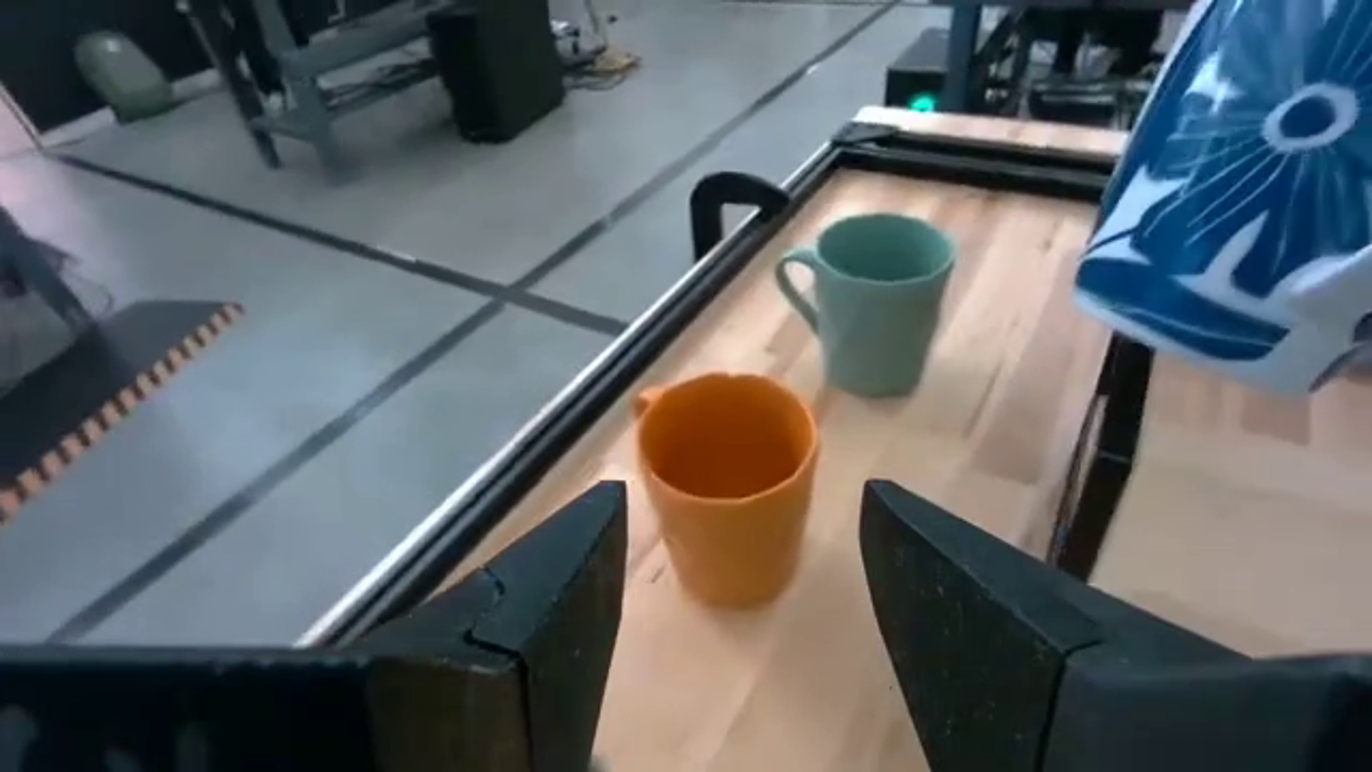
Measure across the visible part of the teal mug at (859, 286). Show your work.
Physical span ≈ 12.0 cm
Endpoints: (832, 383), (880, 214)
Span in pixels = √((880 - 832)² + (383 - 214)²) = 176 px
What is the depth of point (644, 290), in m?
2.265
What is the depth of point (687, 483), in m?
0.371
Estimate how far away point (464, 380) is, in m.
1.997
